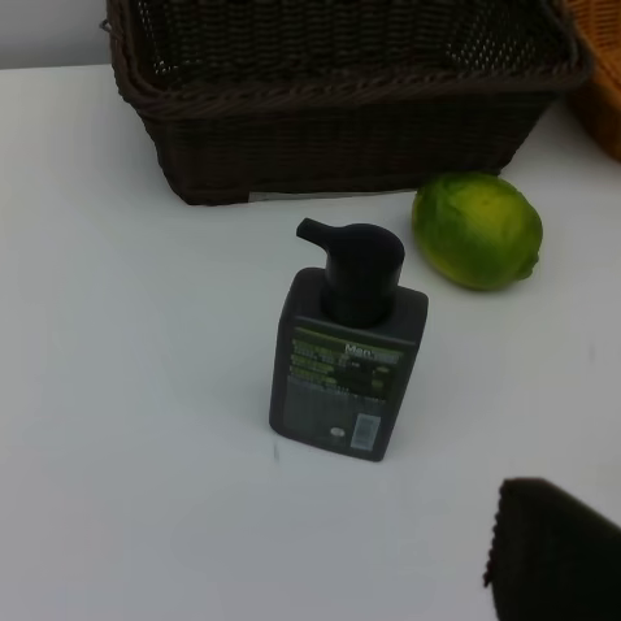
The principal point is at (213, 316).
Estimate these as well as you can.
Find x, y, z, in millimeters, such that the green citrus is at the fingertip point plus (x, y, z) along the camera axes x right, y down, z forward.
(149, -82, 337)
Give me the signed offset of the dark bottle from the camera along each of the axes x right, y down, z forward, in millimeters.
(61, 4, 346)
